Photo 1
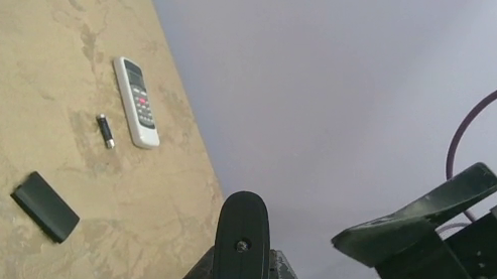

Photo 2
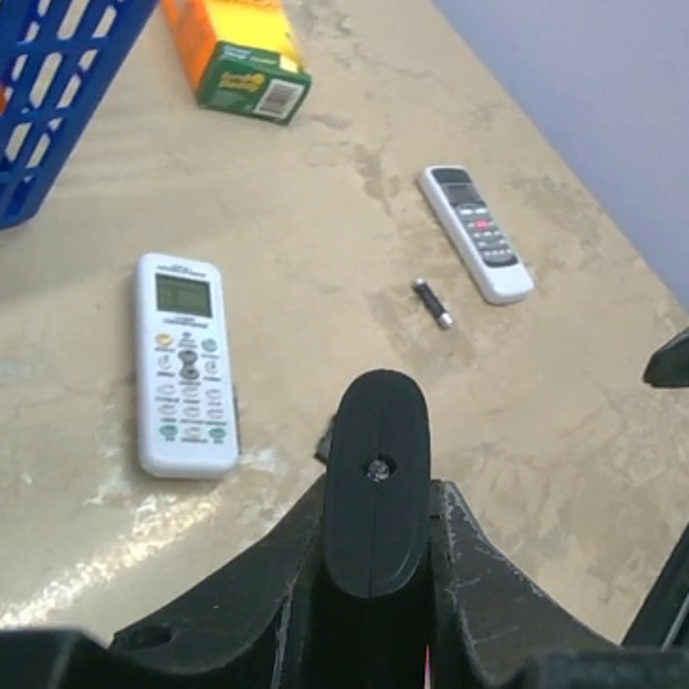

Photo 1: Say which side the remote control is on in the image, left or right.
Left.
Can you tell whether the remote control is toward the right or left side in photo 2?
Right.
